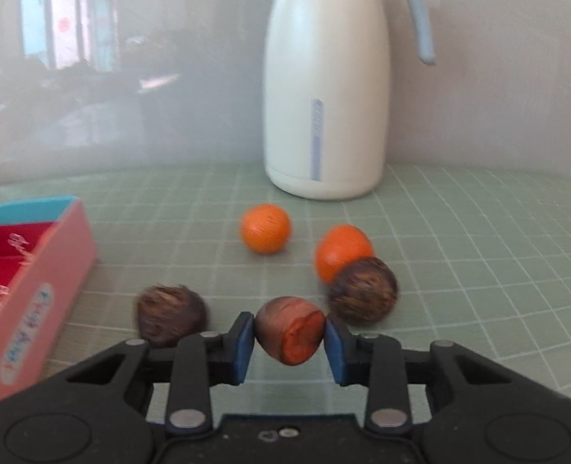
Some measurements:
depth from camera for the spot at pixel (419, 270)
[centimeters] 25.2 cm.
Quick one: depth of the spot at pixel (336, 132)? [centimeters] 30.3 cm.
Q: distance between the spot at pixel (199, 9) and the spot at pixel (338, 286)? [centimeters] 37.1 cm.
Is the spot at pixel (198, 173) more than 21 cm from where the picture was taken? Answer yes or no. Yes.
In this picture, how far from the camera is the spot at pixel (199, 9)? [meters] 0.351 m.
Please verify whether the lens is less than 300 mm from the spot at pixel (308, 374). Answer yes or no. Yes.
